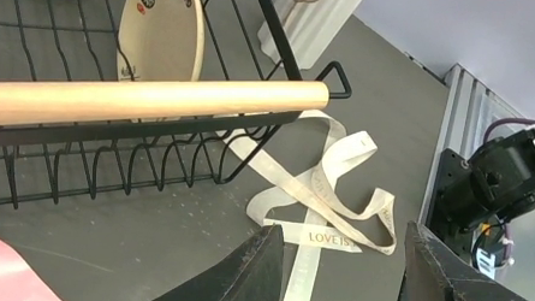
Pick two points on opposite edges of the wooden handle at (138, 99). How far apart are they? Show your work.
Physical size ≈ 1.7 cm
Edge pixels: (138, 82), (139, 117)
Apparent size = sqrt((139 - 138)^2 + (117 - 82)^2) = 35 px
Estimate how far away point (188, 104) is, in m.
0.249
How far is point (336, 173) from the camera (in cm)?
54.6
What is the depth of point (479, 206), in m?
0.561
